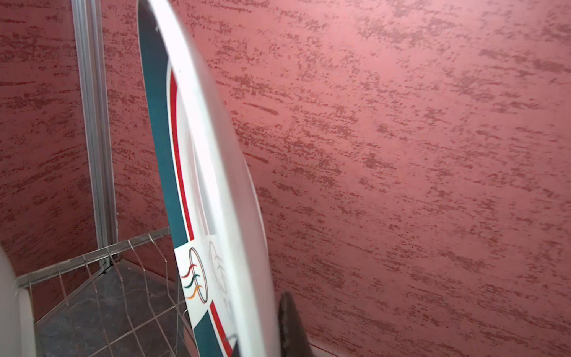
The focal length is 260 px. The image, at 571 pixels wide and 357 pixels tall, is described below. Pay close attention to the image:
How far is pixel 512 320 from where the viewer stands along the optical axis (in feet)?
1.58

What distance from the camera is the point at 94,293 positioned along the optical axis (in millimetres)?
582

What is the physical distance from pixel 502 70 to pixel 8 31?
702 mm

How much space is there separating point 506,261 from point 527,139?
0.609 ft

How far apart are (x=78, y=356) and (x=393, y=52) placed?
0.73 metres

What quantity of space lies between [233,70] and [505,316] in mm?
604

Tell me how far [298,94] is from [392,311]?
1.413 ft

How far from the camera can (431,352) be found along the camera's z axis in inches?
21.71

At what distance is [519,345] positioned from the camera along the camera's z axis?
1.629 feet

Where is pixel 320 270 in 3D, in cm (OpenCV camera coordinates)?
(6.8, 17.2, 54.1)

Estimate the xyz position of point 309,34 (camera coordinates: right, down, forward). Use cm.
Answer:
(3.5, -20.0, 37.6)

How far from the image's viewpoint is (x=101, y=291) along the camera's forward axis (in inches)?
23.32

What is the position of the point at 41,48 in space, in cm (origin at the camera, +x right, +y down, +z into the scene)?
(-41.6, -20.8, 39.8)

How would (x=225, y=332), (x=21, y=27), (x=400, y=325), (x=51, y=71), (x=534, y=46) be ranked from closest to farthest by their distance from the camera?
1. (x=225, y=332)
2. (x=534, y=46)
3. (x=21, y=27)
4. (x=51, y=71)
5. (x=400, y=325)

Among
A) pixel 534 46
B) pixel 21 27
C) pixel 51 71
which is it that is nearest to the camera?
pixel 534 46

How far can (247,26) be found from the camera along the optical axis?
394mm

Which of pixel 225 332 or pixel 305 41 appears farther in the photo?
pixel 305 41

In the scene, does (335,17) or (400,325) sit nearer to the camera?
(335,17)

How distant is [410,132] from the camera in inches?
15.64

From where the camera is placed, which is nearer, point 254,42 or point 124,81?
point 254,42

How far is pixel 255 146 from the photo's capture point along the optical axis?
0.47 m

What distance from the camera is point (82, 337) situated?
50.7cm

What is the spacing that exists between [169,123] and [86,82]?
0.50 meters
